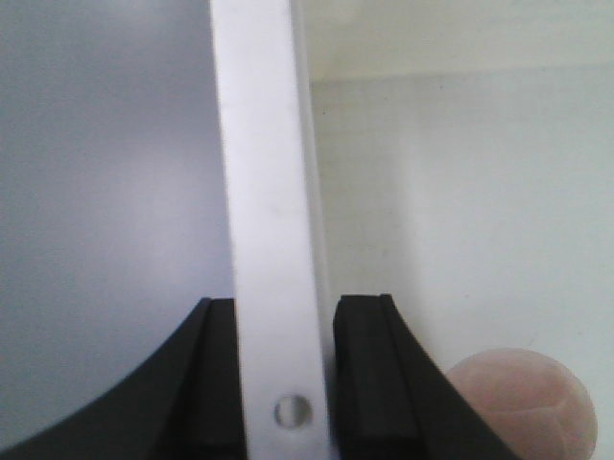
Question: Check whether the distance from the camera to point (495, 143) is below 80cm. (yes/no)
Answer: yes

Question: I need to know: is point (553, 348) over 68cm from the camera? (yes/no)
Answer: no

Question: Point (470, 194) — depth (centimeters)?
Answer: about 31.6cm

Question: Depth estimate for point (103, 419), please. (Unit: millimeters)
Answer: about 70mm

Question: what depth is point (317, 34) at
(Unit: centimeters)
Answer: about 24.3cm

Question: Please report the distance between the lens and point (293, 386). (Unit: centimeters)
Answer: about 7.8cm

